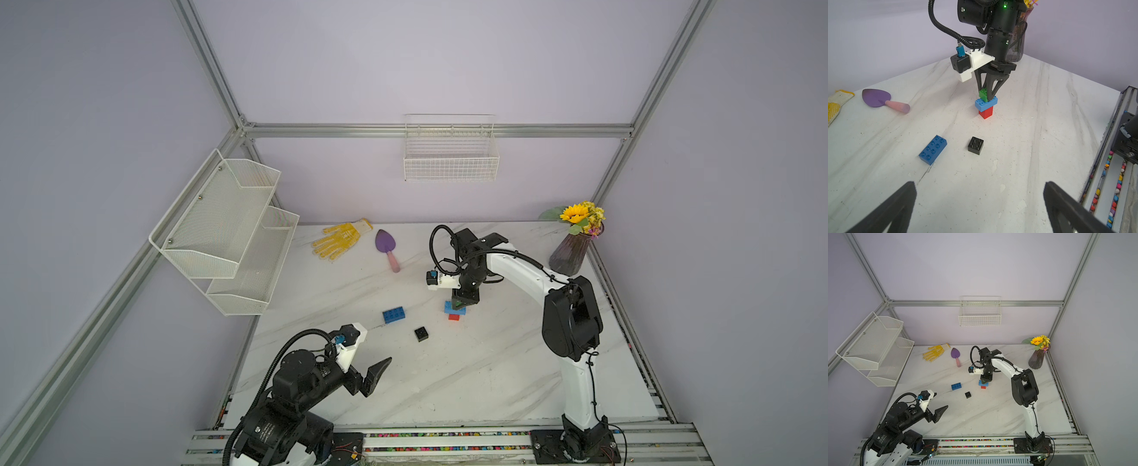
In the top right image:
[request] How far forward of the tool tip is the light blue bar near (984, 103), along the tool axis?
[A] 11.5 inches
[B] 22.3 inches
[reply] [A] 11.5 inches
